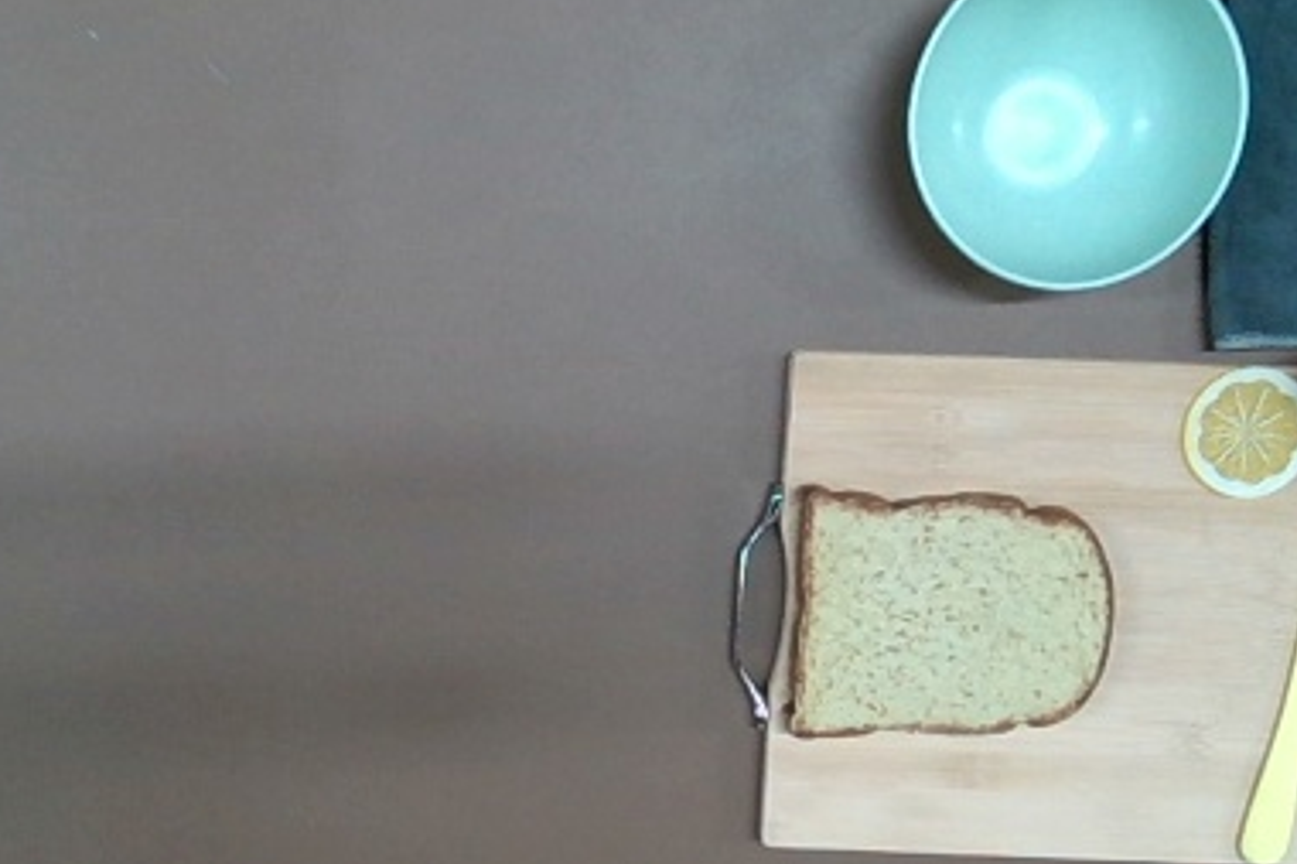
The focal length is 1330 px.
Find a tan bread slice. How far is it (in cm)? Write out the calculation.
Location: (947, 616)
Endpoints: (783, 611), (1110, 611)
Apparent span = 1110 - 783 = 327 px
Real span ≈ 15.1 cm
Depth = focal length * real span / apparent span = 1330 * 15.1 / 327 = 61.4 cm
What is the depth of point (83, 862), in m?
0.661
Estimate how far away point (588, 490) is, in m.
0.608
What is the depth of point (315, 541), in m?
0.618
